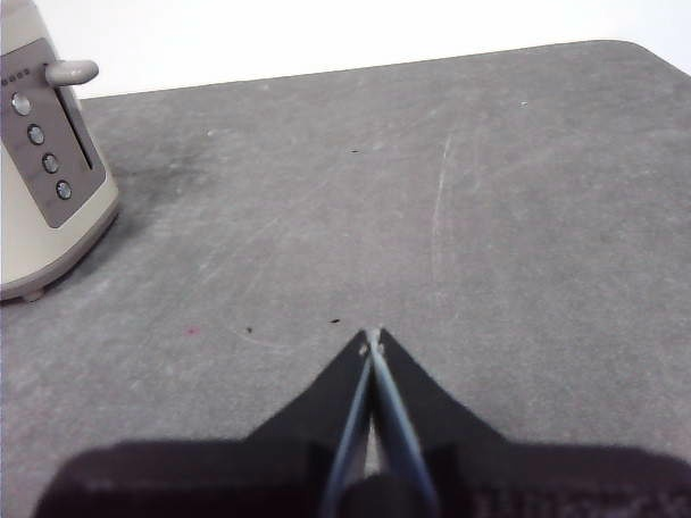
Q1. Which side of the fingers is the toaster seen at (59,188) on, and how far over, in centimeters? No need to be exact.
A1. 22 cm left or so.

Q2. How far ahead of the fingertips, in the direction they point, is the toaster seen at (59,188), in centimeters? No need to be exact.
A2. The toaster seen at (59,188) is 24 cm ahead.

